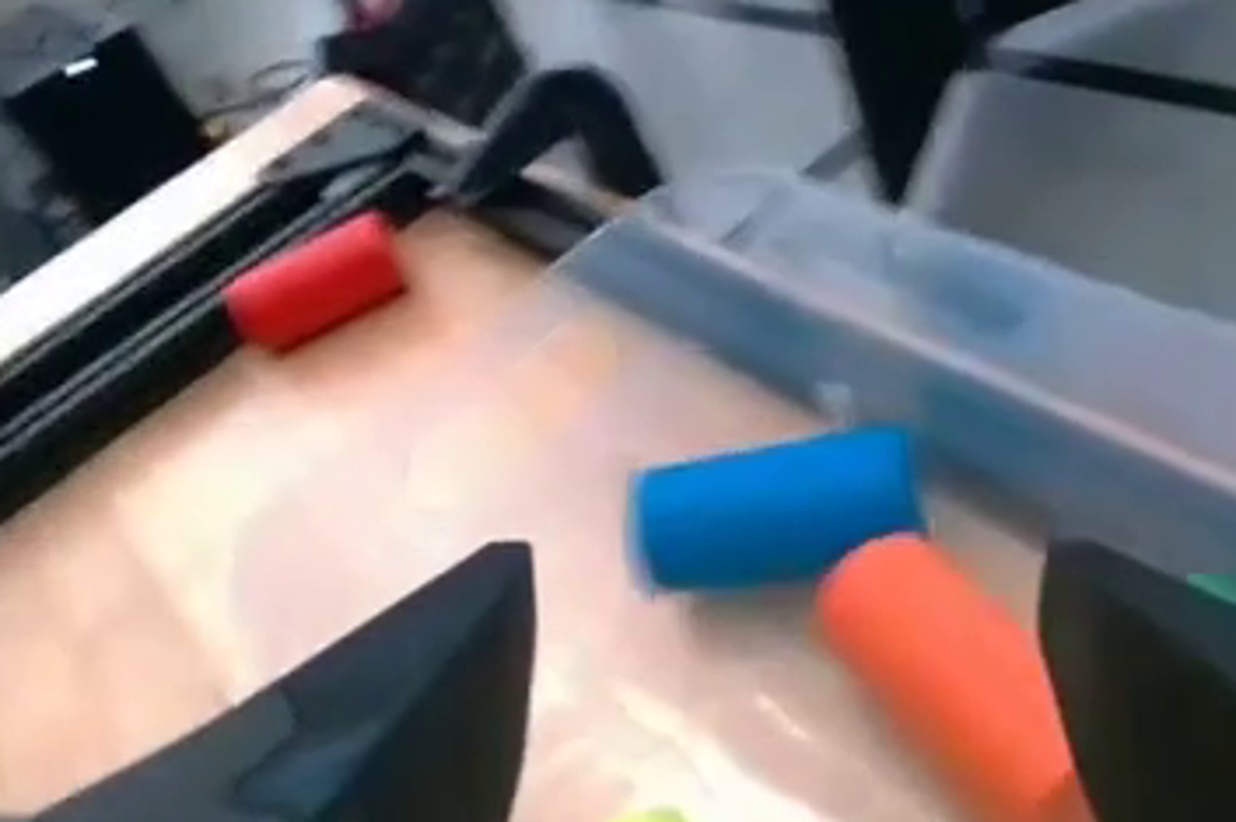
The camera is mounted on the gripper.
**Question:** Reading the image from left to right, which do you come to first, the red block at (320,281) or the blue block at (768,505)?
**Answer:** the red block

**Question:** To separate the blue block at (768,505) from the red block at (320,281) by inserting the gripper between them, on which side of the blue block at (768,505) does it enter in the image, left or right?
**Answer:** left

